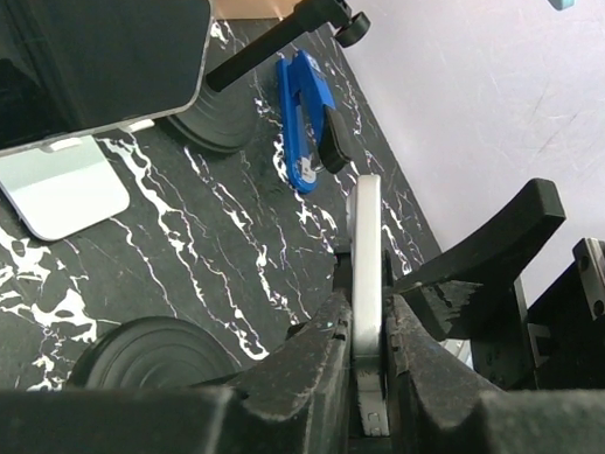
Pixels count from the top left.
The lateral shift required before the jaws line up with the phone at pixel (69, 58) is 13.8 cm left.
Counting only the direction the gripper points, the phone at pixel (69, 58) is ahead of the jaw tips by 13.0 cm.
